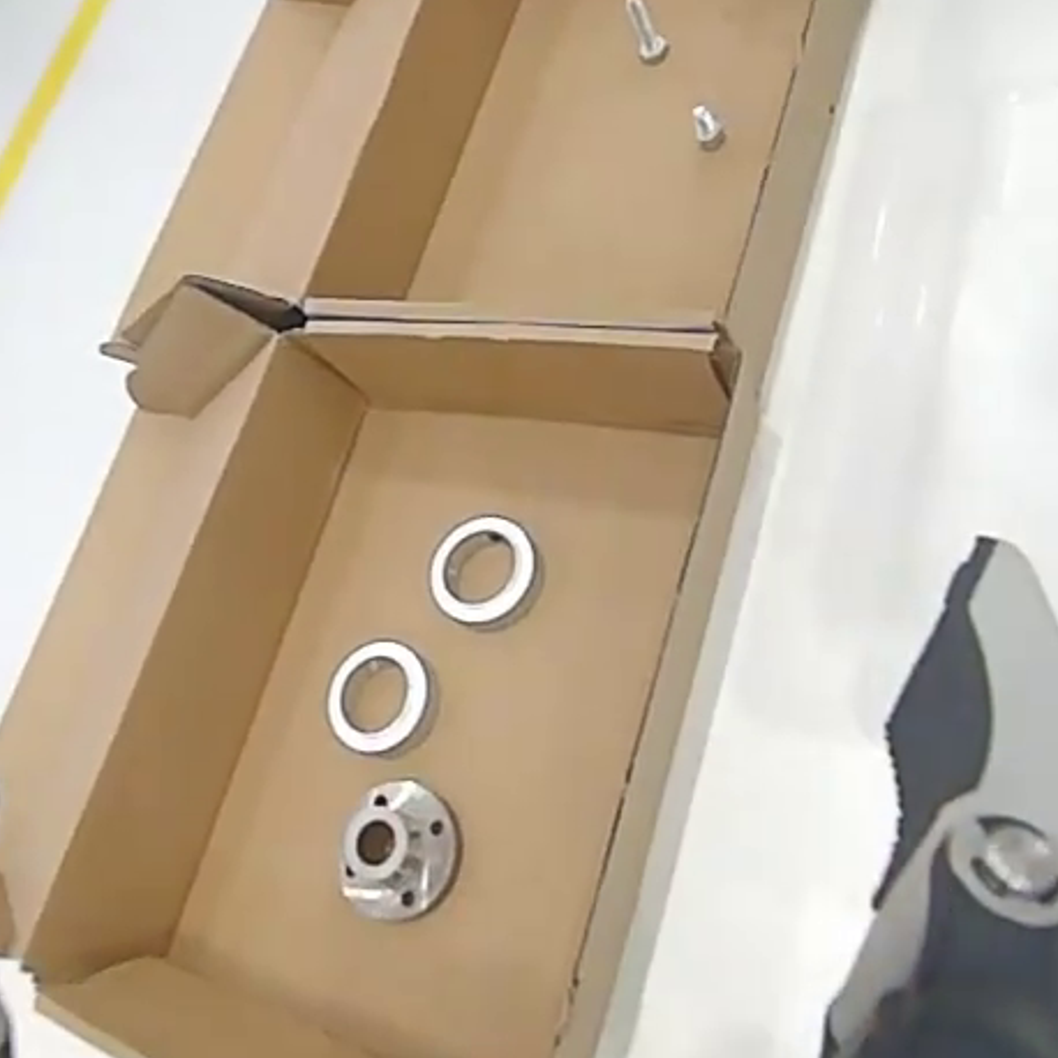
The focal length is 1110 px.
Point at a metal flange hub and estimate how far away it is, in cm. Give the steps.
Position in the image: (391, 851)
Edges: (390, 920), (410, 780)
Span in the image = sqrt((410 - 390)**2 + (920 - 780)**2) = 141 px
Physical span ~ 5.6 cm
Distance from the camera = focal length * physical span / span in the image = 1110 * 5.6 / 141 = 44.1 cm
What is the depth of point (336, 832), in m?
0.483
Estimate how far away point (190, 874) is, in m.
0.511
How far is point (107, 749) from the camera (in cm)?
48.7
